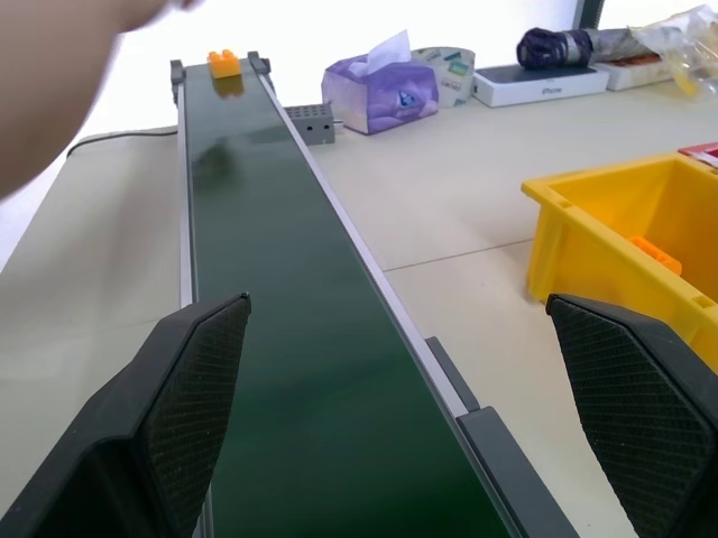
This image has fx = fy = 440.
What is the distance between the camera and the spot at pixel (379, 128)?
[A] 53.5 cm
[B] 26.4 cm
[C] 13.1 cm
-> A
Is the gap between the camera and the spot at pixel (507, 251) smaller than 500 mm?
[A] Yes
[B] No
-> A
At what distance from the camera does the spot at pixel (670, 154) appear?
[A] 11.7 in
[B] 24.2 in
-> A
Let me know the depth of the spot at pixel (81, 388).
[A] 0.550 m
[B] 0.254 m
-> B
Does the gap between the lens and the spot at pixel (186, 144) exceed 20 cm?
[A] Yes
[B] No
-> A
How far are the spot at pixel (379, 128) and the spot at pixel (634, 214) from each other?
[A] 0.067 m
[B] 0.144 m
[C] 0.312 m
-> C
